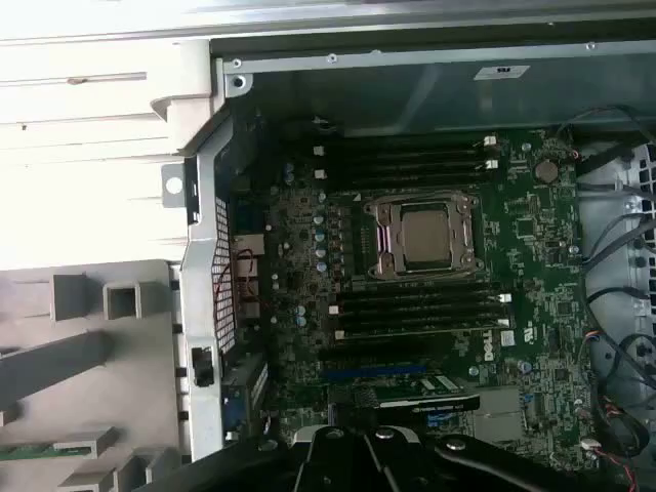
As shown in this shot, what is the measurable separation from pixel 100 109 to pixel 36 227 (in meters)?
0.124

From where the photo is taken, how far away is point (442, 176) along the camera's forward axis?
0.360 meters

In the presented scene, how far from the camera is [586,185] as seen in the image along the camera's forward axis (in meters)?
0.377

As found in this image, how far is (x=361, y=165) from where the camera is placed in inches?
14.14

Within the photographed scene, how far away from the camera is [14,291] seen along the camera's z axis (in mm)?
361

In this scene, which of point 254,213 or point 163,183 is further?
point 254,213

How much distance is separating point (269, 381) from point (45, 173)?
282 mm

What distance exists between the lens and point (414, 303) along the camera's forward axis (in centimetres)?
35.4

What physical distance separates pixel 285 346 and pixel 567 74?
290 mm

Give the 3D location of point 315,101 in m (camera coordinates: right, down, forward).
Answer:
(-0.008, -0.104, 0.282)

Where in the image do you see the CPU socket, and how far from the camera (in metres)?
(425, 236), 0.352 metres

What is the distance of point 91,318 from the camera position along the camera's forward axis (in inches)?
14.25

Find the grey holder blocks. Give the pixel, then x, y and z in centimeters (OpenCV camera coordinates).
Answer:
(93,350), at (-20.0, 8.4, 34.6)

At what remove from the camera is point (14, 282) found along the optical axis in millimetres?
361

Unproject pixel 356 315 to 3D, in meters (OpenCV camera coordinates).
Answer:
(0.026, 0.054, 0.351)

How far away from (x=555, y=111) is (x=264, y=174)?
0.249 metres

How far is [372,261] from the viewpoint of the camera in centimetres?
35.6

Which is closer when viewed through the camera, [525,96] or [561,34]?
[561,34]

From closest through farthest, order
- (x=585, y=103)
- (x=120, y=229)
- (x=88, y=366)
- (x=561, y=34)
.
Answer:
(x=561, y=34) → (x=585, y=103) → (x=88, y=366) → (x=120, y=229)
